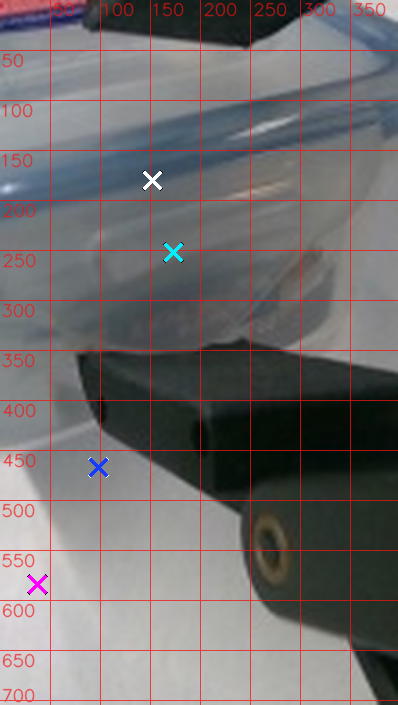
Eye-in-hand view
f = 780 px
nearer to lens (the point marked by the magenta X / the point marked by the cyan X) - The point marked by the cyan X.
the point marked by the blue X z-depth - 13.9 centimetres.
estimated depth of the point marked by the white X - 9.5 centimetres.
